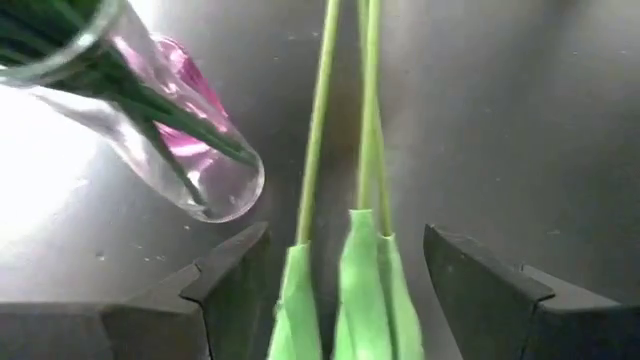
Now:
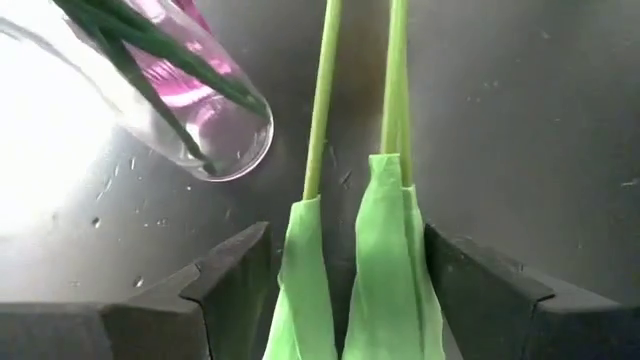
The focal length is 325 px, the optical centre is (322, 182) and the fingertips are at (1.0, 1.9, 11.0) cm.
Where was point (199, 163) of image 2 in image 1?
[199, 208]
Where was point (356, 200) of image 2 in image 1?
[337, 243]
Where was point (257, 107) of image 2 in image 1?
[249, 161]
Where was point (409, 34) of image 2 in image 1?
[382, 103]
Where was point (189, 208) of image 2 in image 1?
[187, 246]
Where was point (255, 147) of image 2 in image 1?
[247, 194]
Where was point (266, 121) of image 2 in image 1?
[257, 172]
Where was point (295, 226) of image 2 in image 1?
[290, 266]
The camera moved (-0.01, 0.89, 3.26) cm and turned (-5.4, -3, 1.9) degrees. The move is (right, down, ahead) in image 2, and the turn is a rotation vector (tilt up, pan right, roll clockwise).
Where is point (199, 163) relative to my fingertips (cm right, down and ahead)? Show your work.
In image 1: (199, 208)
Lens distortion: small
Corrected for the turn = (199, 208) rotated by (5.4, 3, -1.9) degrees = (219, 181)
Disparity in x = 219 - 199 = 20 px
Pixels from centre = 219 - 322 = -103 px
Depth = (focal length * move right - pixels from centre * move ahead) / disparity = (325 * (-0.01) - (-103) * 3.26) / 20 = (-3.25 - (-335.78)) / 20 = 332.53 / 20 = 16.6 cm
Right of the camera = (x - centre x) * depth / focal length = (199 - 322) * 16.6 / 325 = -6.3 cm
Down from the camera = (y - centre y) * depth / focal length = (163 - 182) * 16.6 / 325 = -1.0 cm
From the fingertips = (right, down, depth) - fingertips = (-6.3, -1.0, 16.6) - (1.0, 1.9, 11.0) = (-7.3, -2.9, 5.6) cm
Is that point where the fingertips would close? no
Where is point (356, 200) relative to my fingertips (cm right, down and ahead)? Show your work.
In image 1: (337, 243)
Lens distortion: small
Corrected for the turn = (337, 243) rotated by (5.4, 3, -1.9) degrees = (355, 211)
Disparity in y = 211 - 200 = 11 px
Pixels from centre = 211 - 182 = 29 px
Depth = (focal length * move down - pixels from centre * move ahead) / disparity = (325 * 0.89 - 29 * 3.26) / 11 = (289.25 - 94.54) / 11 = 194.71 / 11 = 17.7 cm
Right of the camera = (x - centre x) * depth / focal length = (356 - 322) * 17.7 / 325 = 1.9 cm
Down from the camera = (y - centre y) * depth / focal length = (200 - 182) * 17.7 / 325 = 1.0 cm
From the fingertips = (right, down, depth) - fingertips = (1.9, 1.0, 17.7) - (1.0, 1.9, 11.0) = (0.9, -0.9, 6.7) cm
Is that point where the fingertips would close? no
